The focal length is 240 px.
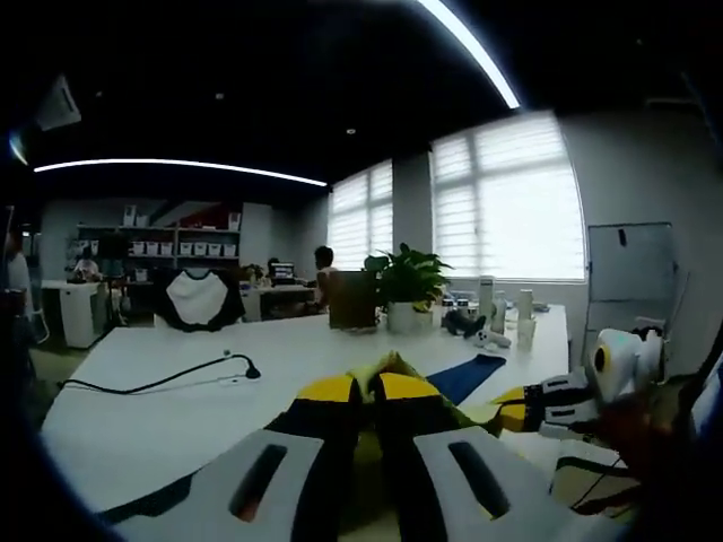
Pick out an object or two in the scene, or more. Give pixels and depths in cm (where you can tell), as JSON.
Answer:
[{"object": "black cable", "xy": [158, 382]}, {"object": "potted plant", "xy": [404, 282], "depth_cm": 94.2}]

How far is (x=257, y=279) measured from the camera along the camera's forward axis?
3007mm

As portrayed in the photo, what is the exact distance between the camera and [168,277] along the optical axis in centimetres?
81.6

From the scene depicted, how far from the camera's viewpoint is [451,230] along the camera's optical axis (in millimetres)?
2601

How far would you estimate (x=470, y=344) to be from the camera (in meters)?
0.736

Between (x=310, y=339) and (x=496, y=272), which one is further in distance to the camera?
(x=496, y=272)

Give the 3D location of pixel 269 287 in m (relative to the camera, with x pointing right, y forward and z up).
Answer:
(-1.343, 2.980, -0.254)

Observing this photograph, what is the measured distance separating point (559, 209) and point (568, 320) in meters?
1.032

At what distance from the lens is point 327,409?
0.073 meters

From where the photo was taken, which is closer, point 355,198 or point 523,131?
point 523,131

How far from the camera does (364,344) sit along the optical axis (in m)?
0.782

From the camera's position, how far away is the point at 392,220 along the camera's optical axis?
10.652 feet

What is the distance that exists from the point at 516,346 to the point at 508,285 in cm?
166.0

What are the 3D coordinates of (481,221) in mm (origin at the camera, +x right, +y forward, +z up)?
(1200, 2315, 498)

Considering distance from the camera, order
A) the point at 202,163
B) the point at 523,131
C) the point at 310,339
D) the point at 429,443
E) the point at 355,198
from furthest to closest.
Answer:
1. the point at 355,198
2. the point at 202,163
3. the point at 523,131
4. the point at 310,339
5. the point at 429,443

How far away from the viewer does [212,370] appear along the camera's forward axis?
45.6cm

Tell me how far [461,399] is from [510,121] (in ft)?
9.074

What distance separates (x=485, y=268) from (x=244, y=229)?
15.174ft
